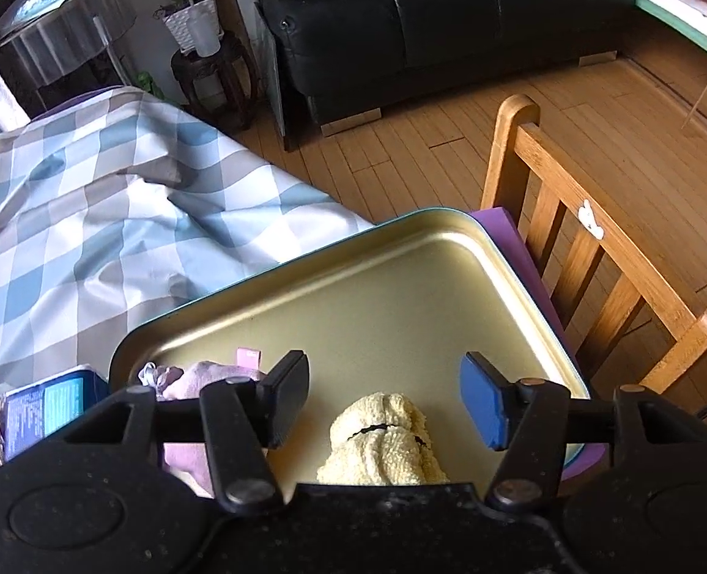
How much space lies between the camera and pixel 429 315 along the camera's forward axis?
1.014 feet

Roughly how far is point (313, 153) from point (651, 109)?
87.7cm

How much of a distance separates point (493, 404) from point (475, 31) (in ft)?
3.30

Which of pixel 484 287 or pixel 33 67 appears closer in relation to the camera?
pixel 484 287

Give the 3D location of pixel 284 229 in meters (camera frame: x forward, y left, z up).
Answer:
(0.398, 0.061, 0.050)

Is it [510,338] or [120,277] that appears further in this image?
[120,277]

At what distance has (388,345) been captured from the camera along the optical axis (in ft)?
0.99

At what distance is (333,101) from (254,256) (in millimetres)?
686

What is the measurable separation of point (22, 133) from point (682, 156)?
1349mm

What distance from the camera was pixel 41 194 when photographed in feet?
1.66

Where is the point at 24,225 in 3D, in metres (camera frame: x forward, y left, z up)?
(0.471, 0.425, 0.068)

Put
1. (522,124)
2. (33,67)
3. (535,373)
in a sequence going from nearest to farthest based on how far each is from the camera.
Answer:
(535,373), (522,124), (33,67)

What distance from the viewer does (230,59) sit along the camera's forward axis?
3.188ft

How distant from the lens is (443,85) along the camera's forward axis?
1012 millimetres

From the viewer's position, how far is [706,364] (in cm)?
57.6

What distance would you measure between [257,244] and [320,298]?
0.357 feet

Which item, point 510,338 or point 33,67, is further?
point 33,67

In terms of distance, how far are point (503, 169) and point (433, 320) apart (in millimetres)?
132

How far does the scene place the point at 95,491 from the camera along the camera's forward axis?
0.05m

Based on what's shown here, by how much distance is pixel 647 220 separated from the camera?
2.477ft

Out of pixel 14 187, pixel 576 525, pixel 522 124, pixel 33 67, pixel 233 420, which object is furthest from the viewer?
pixel 33 67

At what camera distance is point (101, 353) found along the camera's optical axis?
1.141 ft

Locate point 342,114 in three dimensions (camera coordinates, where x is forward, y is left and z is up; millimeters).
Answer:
(1006, 28, 399)
